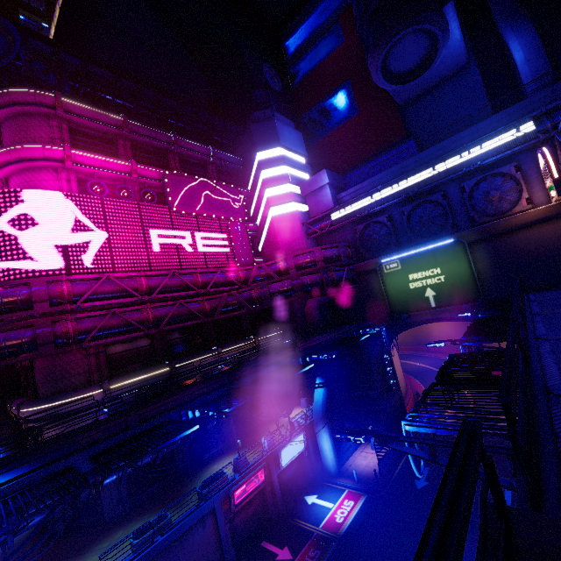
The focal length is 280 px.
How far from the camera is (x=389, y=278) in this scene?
27.2 m

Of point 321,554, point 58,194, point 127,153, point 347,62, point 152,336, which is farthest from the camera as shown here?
point 347,62

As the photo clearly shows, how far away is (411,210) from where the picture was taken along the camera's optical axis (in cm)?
2828

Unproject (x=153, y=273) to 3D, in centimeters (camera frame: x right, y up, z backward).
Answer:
(-1024, 53, -2267)

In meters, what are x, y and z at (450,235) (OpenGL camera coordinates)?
(14.55, 3.87, -24.06)

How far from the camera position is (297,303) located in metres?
33.9

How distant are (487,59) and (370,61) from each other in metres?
21.9

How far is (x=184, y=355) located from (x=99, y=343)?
874cm

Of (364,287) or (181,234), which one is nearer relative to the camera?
(181,234)

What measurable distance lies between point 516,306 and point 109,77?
43598 mm

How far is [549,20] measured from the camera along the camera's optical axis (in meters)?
29.9

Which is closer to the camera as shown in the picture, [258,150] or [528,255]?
[528,255]

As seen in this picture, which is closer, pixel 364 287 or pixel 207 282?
pixel 207 282

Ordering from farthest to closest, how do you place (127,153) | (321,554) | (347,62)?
(347,62)
(127,153)
(321,554)

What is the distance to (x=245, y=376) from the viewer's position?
15.1 meters

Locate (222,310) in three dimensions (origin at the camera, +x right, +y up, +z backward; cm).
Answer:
(-549, -285, -2641)

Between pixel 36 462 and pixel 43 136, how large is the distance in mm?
24090

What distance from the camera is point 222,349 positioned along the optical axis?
28.2 metres

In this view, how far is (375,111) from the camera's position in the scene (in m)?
36.3

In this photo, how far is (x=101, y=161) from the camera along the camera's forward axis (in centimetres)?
2398

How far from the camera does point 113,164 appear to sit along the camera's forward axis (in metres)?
24.7

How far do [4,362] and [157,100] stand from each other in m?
34.7

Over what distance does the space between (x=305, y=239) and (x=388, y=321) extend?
14066mm
